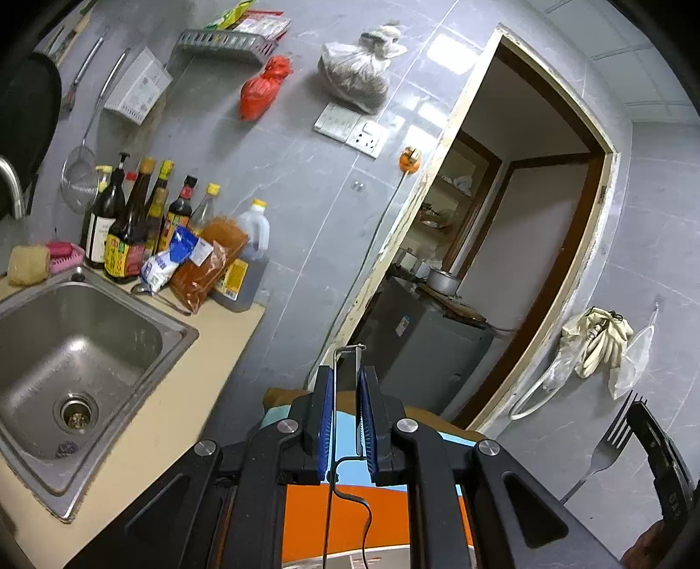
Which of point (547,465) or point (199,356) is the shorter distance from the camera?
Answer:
Of point (547,465) and point (199,356), nearest the camera position is point (199,356).
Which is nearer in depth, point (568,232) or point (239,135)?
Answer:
Comparing point (568,232) and point (239,135), the smaller distance from the camera belongs to point (239,135).
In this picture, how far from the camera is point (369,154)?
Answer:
Seen from the camera, point (369,154) lies at a depth of 571 mm.
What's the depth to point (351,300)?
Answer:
Point (351,300) lies at roughly 707 mm from the camera.
